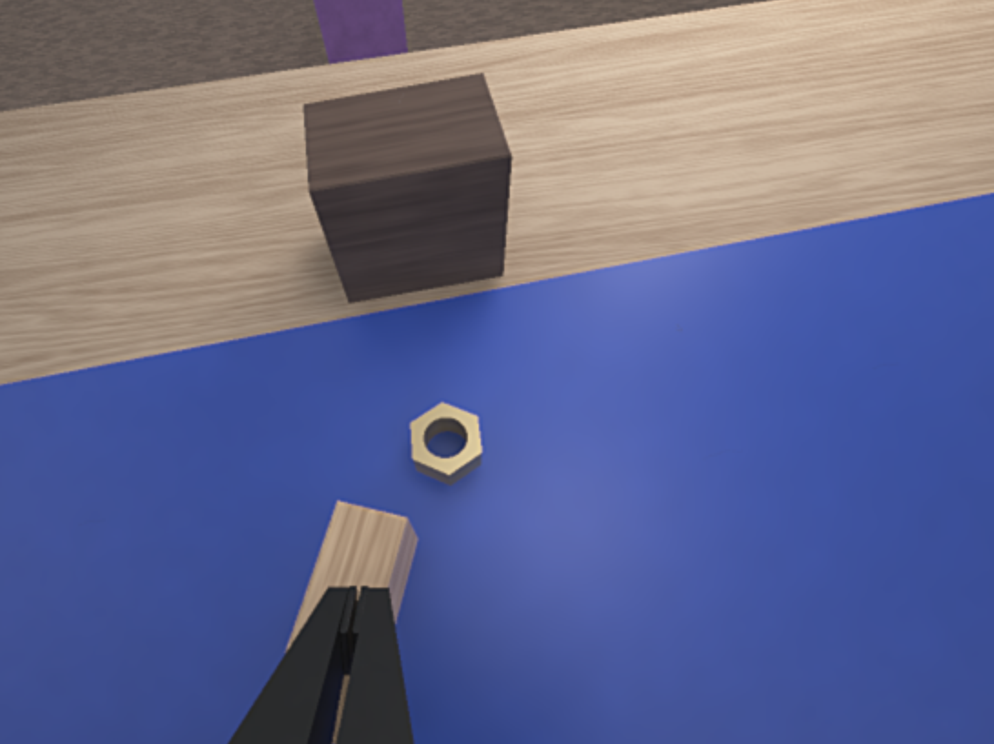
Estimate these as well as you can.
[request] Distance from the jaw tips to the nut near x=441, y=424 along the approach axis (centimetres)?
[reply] Close to 7.6 cm.
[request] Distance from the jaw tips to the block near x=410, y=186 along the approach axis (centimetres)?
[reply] Close to 9.8 cm.
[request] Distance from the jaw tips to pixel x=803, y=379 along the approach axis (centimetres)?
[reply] Close to 8.9 cm.
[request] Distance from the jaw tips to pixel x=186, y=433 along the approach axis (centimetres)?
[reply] Close to 8.7 cm.
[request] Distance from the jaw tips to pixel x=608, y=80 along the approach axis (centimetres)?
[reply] Close to 24.5 cm.
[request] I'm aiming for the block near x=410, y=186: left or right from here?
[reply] Right.
